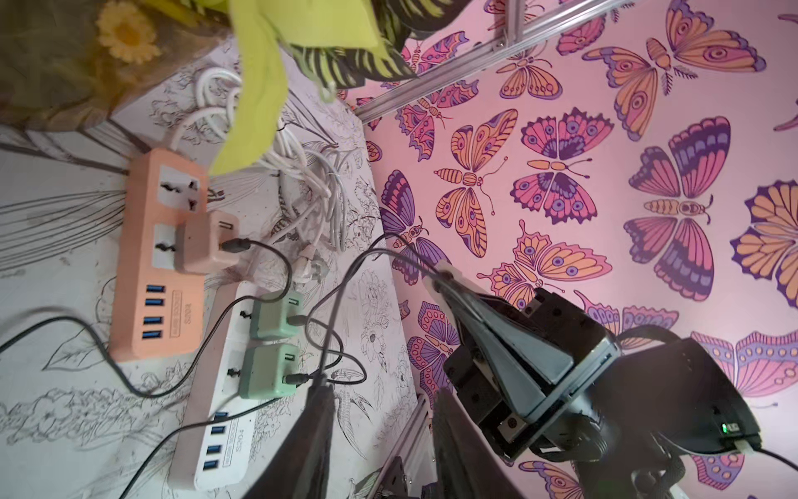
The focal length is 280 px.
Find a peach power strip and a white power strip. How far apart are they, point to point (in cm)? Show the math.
Peach power strip: at (156, 326), depth ≈ 20.7 cm
White power strip: at (212, 453), depth ≈ 22.2 cm
Gap across the image ≈ 10.3 cm
Depth gap = 22.2 - 20.7 = 1.5 cm
Straight-line distance = √(gap across the image² + depth gap²) = √(10.3² + 1.5²) = 10.4 cm
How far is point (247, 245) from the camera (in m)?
0.214
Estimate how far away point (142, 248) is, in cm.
21.0
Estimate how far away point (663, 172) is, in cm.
54.5
